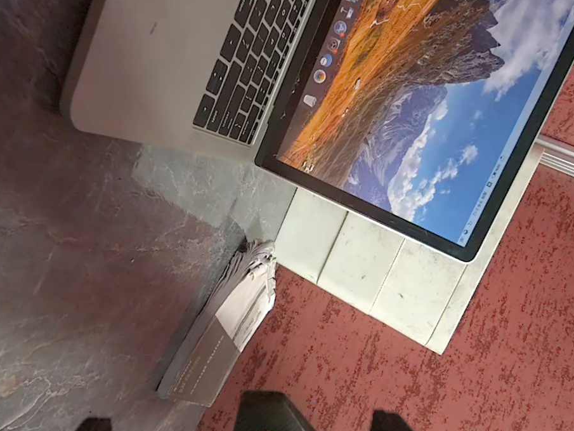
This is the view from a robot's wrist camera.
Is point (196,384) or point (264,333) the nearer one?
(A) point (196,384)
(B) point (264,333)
(A)
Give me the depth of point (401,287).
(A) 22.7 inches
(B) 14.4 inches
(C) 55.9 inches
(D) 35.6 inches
(A)
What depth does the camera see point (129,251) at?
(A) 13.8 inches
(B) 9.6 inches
(B)
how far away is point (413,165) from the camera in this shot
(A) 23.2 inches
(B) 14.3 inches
(B)
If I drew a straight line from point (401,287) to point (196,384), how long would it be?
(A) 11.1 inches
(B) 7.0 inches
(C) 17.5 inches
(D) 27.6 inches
(A)
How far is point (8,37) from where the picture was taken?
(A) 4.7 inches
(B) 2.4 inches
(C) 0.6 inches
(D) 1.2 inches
(A)
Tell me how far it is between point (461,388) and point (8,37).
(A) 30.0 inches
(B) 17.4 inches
(A)
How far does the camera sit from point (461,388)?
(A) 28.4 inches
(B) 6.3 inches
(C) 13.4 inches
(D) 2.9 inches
(A)
